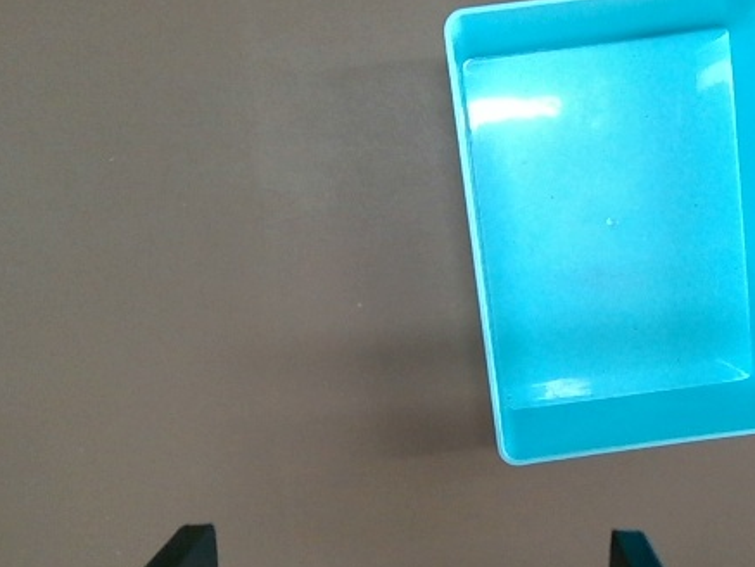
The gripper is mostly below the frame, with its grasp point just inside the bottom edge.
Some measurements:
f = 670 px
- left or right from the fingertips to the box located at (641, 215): right
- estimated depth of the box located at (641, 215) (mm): 554
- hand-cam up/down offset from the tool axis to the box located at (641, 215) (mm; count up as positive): +87
